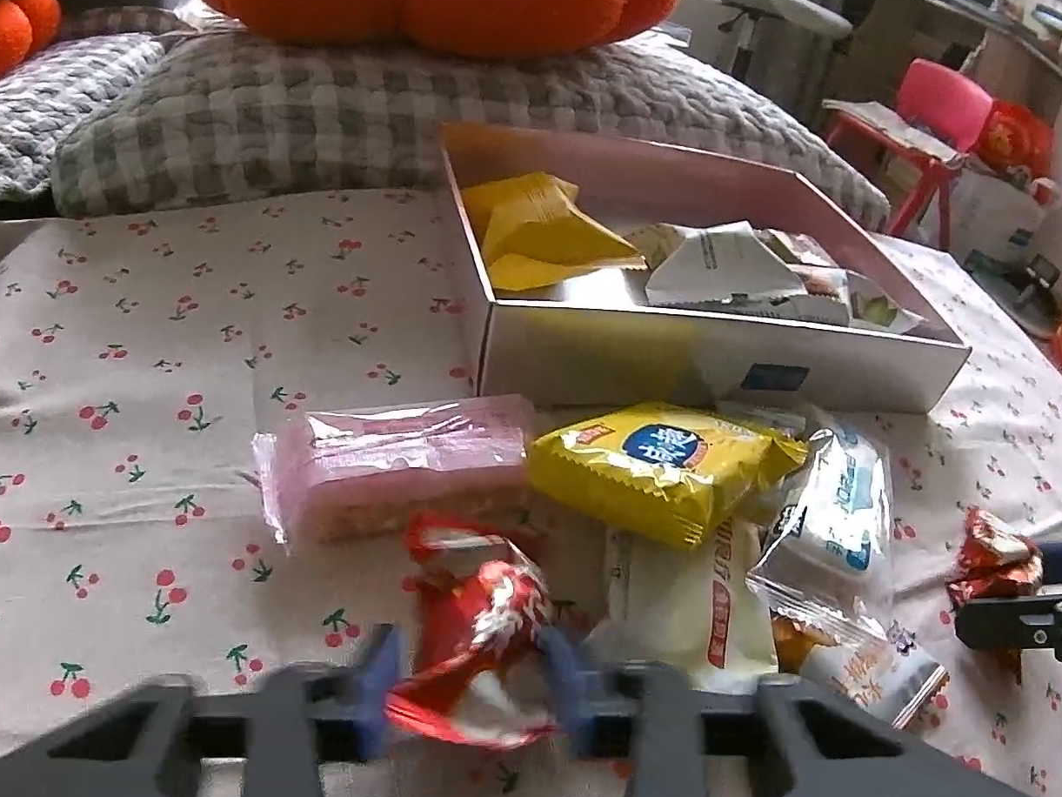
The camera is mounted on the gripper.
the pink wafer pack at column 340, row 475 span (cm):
8.3
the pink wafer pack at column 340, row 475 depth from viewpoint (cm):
18.7
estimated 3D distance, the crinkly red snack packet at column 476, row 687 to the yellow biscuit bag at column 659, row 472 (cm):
7.8
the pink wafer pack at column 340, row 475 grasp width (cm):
3.9
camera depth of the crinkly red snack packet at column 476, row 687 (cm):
14.2
